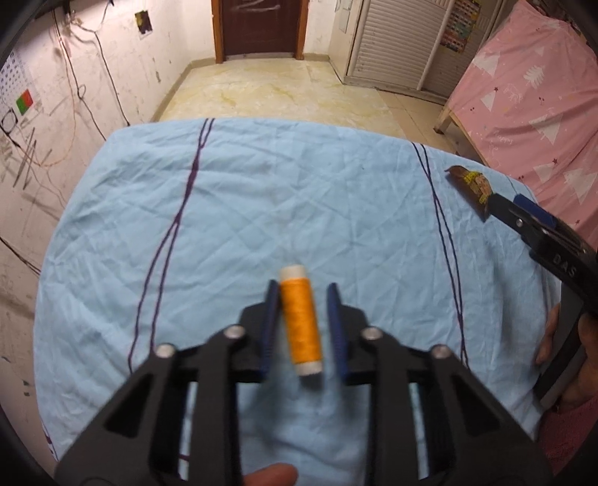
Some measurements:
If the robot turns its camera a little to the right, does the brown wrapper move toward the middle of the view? yes
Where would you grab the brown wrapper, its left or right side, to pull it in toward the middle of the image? left
